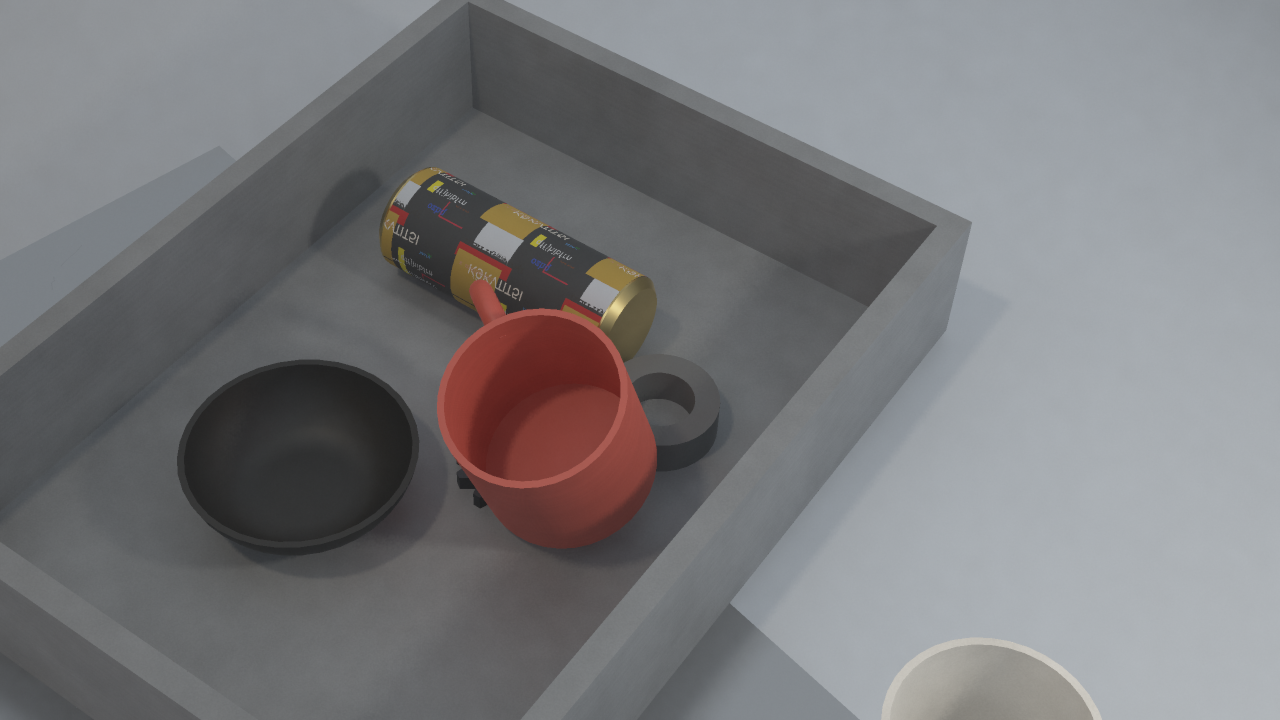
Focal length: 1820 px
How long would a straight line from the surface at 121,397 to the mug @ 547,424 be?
approximately 20.1 cm

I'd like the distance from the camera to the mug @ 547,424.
approximately 81.8 cm

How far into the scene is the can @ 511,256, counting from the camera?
approximately 85.2 cm

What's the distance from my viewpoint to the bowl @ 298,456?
approximately 82.8 cm

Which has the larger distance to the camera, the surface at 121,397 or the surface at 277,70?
the surface at 277,70

